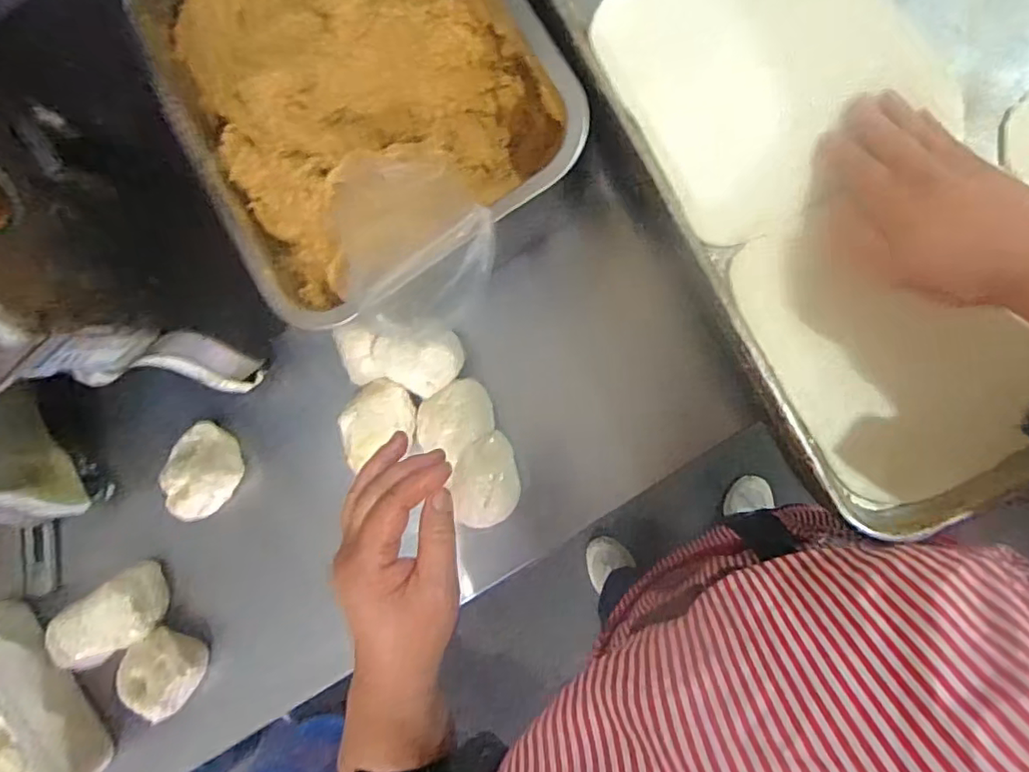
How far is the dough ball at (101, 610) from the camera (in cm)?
57.1
